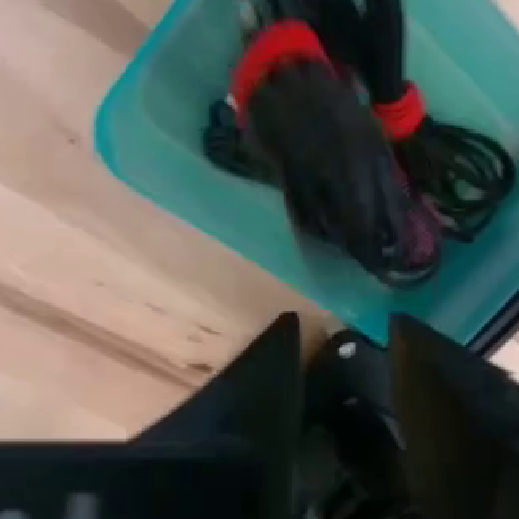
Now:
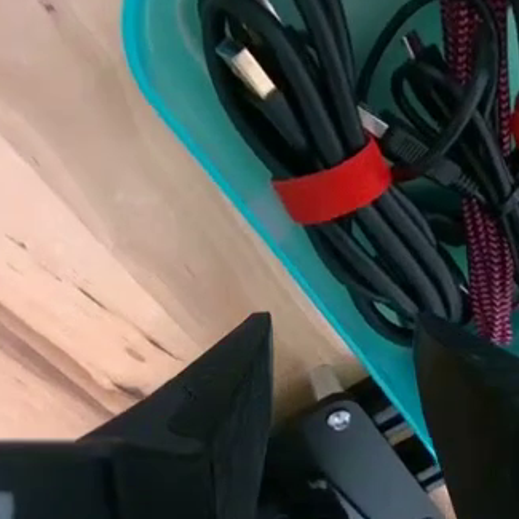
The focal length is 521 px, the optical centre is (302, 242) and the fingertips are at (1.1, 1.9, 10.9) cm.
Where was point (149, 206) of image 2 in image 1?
[170, 239]
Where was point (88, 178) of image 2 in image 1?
[128, 232]
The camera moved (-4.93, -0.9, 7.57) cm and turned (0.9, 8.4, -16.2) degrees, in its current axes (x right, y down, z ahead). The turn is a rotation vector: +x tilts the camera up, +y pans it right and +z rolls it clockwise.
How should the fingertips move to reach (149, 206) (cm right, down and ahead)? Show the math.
In image 1: (170, 239)
Lens distortion: small
Without the rotation = (170, 239) rotated by (-0.9, -8.4, 16.2) degrees = (91, 198)
Disparity in x = 91 - 149 = -58 px
Pixels from centre = 91 - 302 = -211 px
Depth = (focal length * move right - pixels from centre * move ahead) / disparity = (521 * (-4.93) - (-211) * 7.57) / (-58) = (-2568.53 - (-1597.27)) / (-58) = -971.26 / (-58) = 16.7 cm
Right of the camera = (x - centre x) * depth / focal length = (149 - 302) * 16.7 / 521 = -4.9 cm
Down from the camera = (y - centre y) * depth / focal length = (206 - 242) * 16.7 / 521 = -1.2 cm
Offset = (right, down, depth) - fingertips = (-4.9, -1.2, 16.7) - (1.1, 1.9, 10.9) = (-6.0, -3.1, 5.8) cm
Between the fingers? no
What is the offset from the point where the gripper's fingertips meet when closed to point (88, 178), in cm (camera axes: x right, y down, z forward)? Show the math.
In image 1: (128, 232)
Lens distortion: small
Without the rotation = (128, 232) rotated by (-0.9, -8.4, 16.2) degrees = (49, 177)
Disparity in x = 49 - 88 = -39 px
Pixels from centre = 49 - 302 = -253 px
Depth = (focal length * move right - pixels from centre * move ahead) / disparity = (521 * (-4.93) - (-253) * 7.57) / (-39) = (-2568.53 - (-1915.21)) / (-39) = -653.32 / (-39) = 16.8 cm
Right of the camera = (x - centre x) * depth / focal length = (88 - 302) * 16.8 / 521 = -6.9 cm
Down from the camera = (y - centre y) * depth / focal length = (178 - 242) * 16.8 / 521 = -2.1 cm
Offset = (right, down, depth) - fingertips = (-6.9, -2.1, 16.8) - (1.1, 1.9, 10.9) = (-8.0, -4.0, 5.9) cm
Between the fingers? no
